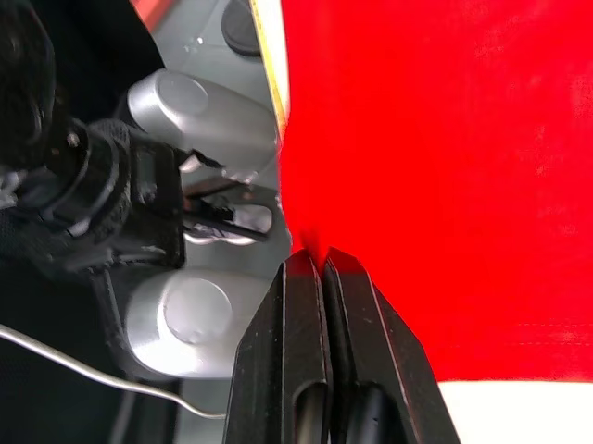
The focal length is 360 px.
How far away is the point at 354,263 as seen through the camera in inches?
3.21

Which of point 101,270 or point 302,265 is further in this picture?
point 101,270

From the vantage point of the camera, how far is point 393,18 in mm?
174

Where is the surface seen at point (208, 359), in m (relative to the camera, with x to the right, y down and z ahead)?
(-0.069, 0.110, 0.287)

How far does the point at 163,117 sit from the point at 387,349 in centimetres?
35.9

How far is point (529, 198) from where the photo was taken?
13.6 cm

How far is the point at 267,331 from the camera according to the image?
0.213 feet

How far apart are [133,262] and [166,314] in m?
0.047

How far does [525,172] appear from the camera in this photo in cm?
14.1

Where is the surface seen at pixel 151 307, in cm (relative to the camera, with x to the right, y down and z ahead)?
(-11.0, 6.6, 27.4)

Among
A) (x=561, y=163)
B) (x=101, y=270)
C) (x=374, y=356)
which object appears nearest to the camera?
(x=374, y=356)

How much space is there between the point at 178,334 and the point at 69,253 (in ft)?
0.317

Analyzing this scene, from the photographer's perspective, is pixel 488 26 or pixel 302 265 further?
pixel 488 26

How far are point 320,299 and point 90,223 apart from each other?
0.209 metres

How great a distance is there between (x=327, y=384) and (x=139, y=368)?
0.266 m

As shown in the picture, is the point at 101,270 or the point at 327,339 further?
the point at 101,270

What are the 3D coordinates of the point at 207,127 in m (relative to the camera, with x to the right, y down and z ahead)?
(-0.097, -0.102, 0.395)

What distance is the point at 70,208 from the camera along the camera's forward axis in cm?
21.7

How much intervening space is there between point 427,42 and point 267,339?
6.41 inches

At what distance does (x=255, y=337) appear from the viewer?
65 millimetres

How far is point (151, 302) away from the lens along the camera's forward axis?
275mm

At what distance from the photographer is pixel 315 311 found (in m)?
0.068

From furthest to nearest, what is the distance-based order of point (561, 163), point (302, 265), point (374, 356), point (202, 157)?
point (202, 157)
point (561, 163)
point (302, 265)
point (374, 356)
